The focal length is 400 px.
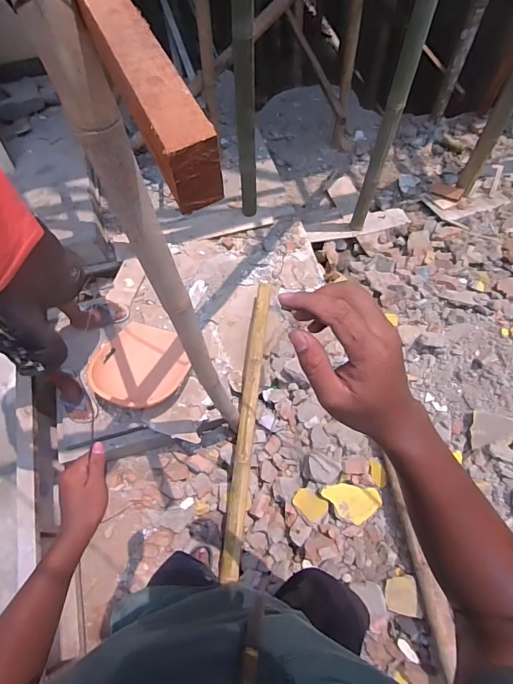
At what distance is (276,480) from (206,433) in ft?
1.410

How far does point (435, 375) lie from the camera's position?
56.61 inches

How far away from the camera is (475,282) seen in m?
1.651

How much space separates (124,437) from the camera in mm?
1659

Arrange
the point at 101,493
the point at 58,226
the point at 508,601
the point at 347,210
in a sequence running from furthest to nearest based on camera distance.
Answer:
the point at 347,210, the point at 58,226, the point at 101,493, the point at 508,601

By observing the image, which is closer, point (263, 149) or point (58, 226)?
point (58, 226)

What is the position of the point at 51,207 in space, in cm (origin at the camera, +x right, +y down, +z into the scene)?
(-98.4, -64.6, 192.4)

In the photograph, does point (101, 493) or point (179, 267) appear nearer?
point (101, 493)

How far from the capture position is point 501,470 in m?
1.151

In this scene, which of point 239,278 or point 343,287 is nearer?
point 343,287

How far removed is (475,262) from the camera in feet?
5.643

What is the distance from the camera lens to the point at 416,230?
6.655 feet

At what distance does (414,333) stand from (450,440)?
1.465 feet

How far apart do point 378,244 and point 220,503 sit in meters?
1.441

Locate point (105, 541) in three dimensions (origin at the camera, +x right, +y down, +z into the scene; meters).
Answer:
(-0.602, 0.798, 1.606)

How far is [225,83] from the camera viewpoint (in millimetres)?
2273

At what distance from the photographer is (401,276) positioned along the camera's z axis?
5.910ft

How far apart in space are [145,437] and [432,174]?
6.814 ft

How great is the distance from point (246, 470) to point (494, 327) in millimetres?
1056

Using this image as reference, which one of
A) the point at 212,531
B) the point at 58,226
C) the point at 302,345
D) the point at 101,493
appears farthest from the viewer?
the point at 58,226

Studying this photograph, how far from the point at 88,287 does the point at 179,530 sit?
1.210m

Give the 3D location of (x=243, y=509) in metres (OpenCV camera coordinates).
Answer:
(-0.047, 0.590, 1.417)

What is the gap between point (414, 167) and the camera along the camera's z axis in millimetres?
2337
